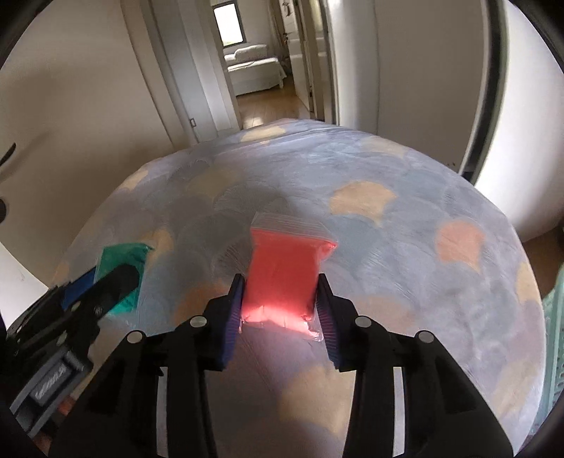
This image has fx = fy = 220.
### Are the camera and the spot at pixel 238,257 more than 30 cm apart? Answer yes or no.
no

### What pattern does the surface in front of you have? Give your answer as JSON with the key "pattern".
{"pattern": "polka dots"}

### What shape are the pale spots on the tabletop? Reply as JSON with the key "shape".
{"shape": "round"}

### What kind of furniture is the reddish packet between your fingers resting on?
A table

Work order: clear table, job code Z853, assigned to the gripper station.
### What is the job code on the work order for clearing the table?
Z853

